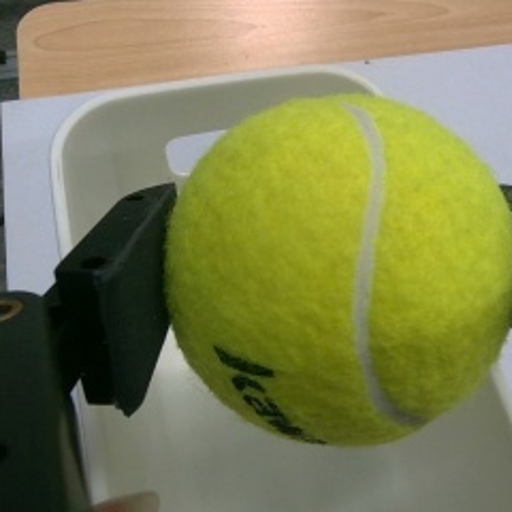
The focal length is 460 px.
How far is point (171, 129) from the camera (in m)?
0.152
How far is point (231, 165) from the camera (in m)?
0.066
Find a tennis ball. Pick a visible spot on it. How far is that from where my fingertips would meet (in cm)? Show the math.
Where the fingertips would meet: pixel (325, 236), depth: about 10.8 cm
Tennis ball: pixel (344, 261), depth: about 5.8 cm
Ahead = object depth - fingertip depth = 5.8 - 10.8 = -5.0 cm
Right of the fingertips: about 0.0 cm
Down from the fingertips: about 0.5 cm
Distance = sqrt(ahead^2 + right^2 + down^2) = sqrt((-5.0)^2 + 0.0^2 + 0.5^2) = 5.0 cm
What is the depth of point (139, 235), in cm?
7.8
